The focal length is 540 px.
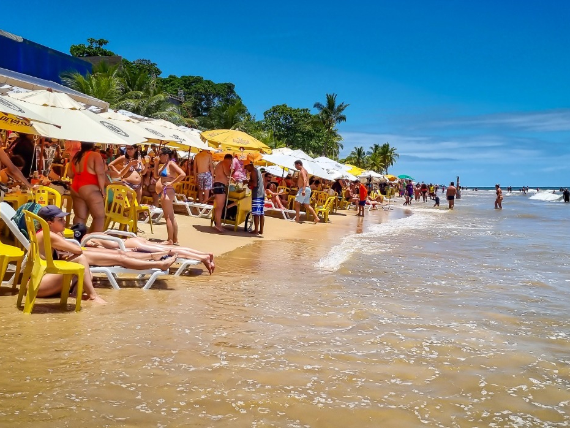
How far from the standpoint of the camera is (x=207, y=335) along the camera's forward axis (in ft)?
13.8

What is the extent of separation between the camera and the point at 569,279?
25.2 ft

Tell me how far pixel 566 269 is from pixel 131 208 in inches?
277

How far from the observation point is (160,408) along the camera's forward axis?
286 centimetres

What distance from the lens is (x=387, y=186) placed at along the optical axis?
183 feet

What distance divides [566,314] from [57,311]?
489 cm

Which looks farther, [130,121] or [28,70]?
[28,70]

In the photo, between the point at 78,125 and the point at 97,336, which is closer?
the point at 97,336

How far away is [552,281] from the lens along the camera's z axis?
7.45m

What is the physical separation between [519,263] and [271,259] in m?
4.35

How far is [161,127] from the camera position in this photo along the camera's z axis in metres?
12.6

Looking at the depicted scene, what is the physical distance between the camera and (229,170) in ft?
35.2

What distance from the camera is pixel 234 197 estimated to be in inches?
435

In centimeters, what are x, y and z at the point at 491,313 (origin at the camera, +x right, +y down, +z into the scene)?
(209, 100, 532)

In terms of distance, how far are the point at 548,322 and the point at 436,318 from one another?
3.61ft

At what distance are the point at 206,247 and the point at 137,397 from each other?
615cm

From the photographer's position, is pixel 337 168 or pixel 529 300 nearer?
pixel 529 300

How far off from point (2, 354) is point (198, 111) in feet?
201

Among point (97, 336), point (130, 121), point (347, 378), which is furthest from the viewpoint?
point (130, 121)

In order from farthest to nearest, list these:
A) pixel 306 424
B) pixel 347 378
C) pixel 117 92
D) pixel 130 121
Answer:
pixel 117 92 → pixel 130 121 → pixel 347 378 → pixel 306 424

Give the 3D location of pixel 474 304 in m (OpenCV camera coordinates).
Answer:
(2.05, 0.98, 5.73)

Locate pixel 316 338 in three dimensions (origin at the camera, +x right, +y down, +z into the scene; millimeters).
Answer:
(253, 986, 4235)

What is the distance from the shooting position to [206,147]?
11321 millimetres
